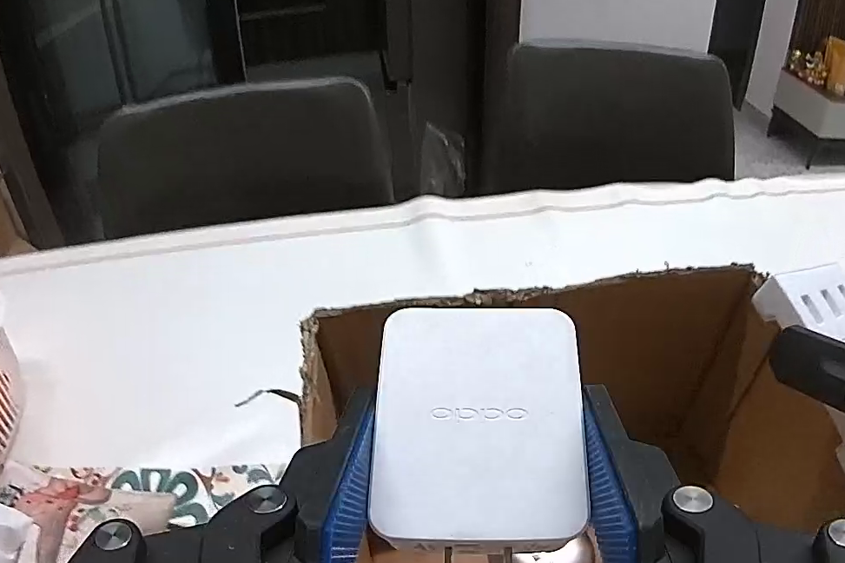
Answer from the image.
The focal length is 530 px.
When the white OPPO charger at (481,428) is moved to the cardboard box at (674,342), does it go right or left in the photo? Right
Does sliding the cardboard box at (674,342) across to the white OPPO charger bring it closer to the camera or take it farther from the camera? Closer
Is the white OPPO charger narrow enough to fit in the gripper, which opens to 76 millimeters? Yes
